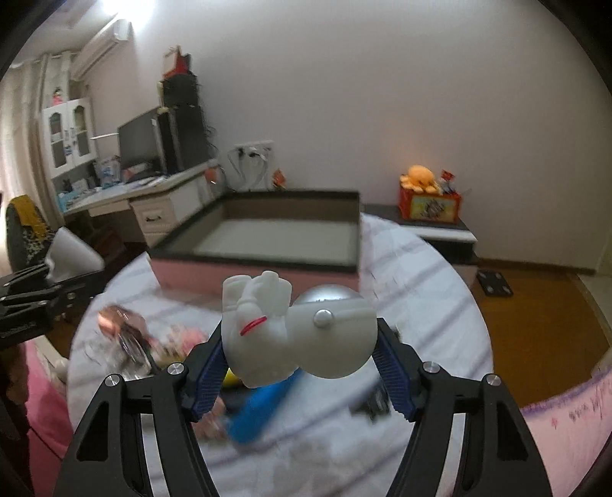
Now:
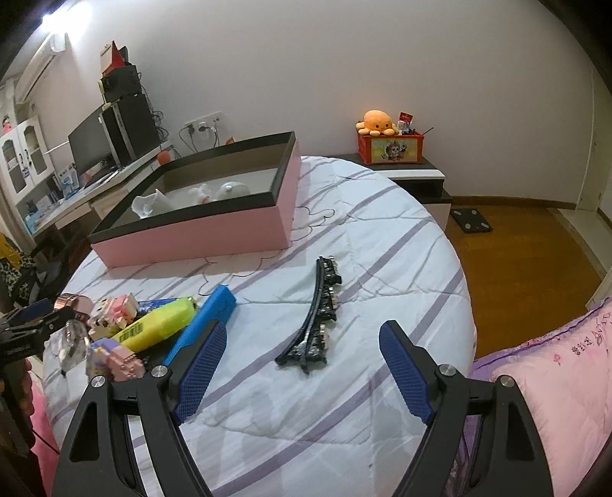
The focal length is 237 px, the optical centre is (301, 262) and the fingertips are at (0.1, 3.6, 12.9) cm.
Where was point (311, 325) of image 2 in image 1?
[380, 384]
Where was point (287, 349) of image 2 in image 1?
[359, 400]
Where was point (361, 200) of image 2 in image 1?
[417, 274]
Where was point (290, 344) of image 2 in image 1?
[361, 396]
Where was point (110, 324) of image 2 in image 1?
[180, 355]
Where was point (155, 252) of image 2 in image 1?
[218, 287]
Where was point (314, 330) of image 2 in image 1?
[383, 387]
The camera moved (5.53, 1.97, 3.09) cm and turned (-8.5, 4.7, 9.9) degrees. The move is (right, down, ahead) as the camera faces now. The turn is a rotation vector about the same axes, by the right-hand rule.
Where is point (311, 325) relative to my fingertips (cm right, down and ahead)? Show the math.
In image 1: (380, 384)
Lens distortion: too large to triangulate
Depth by eye ≈ 14.6 cm
Right of the camera = (x - centre x) * depth / focal length = (311 - 301) * 14.6 / 237 = 0.6 cm
Down from the camera = (y - centre y) * depth / focal length = (325 - 262) * 14.6 / 237 = 3.9 cm
From the fingertips = (right, down, depth) - fingertips = (0.6, 3.9, 14.6) - (0.1, 3.6, 12.9) = (0.5, 0.3, 1.7) cm
Between the fingers? no
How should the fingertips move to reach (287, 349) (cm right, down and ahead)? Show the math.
In image 1: (359, 400)
Lens distortion: too large to triangulate
Depth by eye ≈ 13.7 cm
Right of the camera ≈ -0.8 cm
Down from the camera ≈ 5.3 cm
From the fingertips = (right, down, depth) - fingertips = (-0.8, 5.3, 13.7) - (0.1, 3.6, 12.9) = (-0.9, 1.7, 0.8) cm
Between the fingers? no
